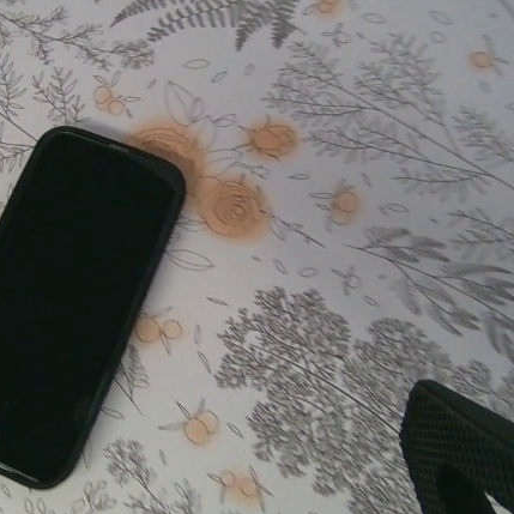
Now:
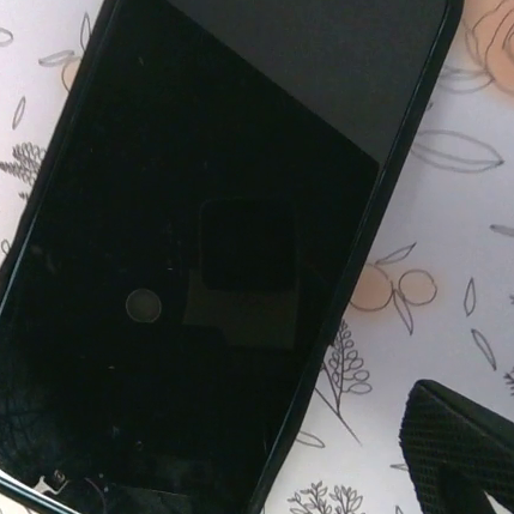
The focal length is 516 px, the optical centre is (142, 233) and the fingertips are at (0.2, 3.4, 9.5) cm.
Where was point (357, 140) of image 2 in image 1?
[136, 253]
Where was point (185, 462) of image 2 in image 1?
[44, 423]
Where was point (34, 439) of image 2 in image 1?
out of view
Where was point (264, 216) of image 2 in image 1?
[91, 289]
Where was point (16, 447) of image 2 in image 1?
out of view
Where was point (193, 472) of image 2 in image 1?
[47, 429]
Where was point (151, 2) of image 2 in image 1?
[42, 182]
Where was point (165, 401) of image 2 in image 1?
[35, 388]
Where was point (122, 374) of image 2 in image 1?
[13, 373]
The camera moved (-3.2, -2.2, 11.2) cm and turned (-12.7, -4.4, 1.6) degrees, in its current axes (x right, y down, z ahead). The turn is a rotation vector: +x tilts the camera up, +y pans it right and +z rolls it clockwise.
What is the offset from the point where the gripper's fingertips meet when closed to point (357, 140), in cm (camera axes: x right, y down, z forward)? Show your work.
Same point in image 1: (136, 253)
Lens distortion: small
Corrected for the turn = (136, 253) rotated by (12.7, 4.4, -1.6) degrees = (175, 137)
Parallax in x = 175 - 357 = -182 px
Pixels from centre = 175 - 142 = 33 px
Depth = (focal length × move right - pixels from centre × move ahead) / parallax = (516 × (-3.2) - 33 × 11.2) / (-182) = (-1651.2 - 369.6) / (-182) = -2020.8 / (-182) = 11.1 cm
Right of the camera = (x - centre x) × depth / focal length = (357 - 142) × 11.1 / 516 = 4.6 cm
Down from the camera = (y - centre y) × depth / focal length = (140 - 233) × 11.1 / 516 = -2.0 cm
Offset = (right, down, depth) - fingertips = (4.6, -2.0, 11.1) - (0.2, 3.4, 9.5) = (4.4, -5.4, 1.6) cm
Between the fingers? no
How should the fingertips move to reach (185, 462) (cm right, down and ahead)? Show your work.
Same point in image 1: (44, 423)
Lens distortion: small
Corrected for the turn = (44, 423) rotated by (12.7, 4.4, -1.6) degrees = (92, 302)
Parallax in y = 302 - 462 = -160 px
Pixels from centre = 302 - 233 = 69 px
Depth = (focal length × move down - pixels from centre × move ahead) / parallax = (516 × (-2.2) - 69 × 11.2) / (-160) = (-1135.2 - 772.8) / (-160) = -1908 / (-160) = 11.9 cm
Right of the camera = (x - centre x) × depth / focal length = (185 - 142) × 11.9 / 516 = 1.0 cm
Down from the camera = (y - centre y) × depth / focal length = (462 - 233) × 11.9 / 516 = 5.3 cm
Offset = (right, down, depth) - fingertips = (1.0, 5.3, 11.9) - (0.2, 3.4, 9.5) = (0.8, 1.9, 2.4) cm
Between the fingers? no
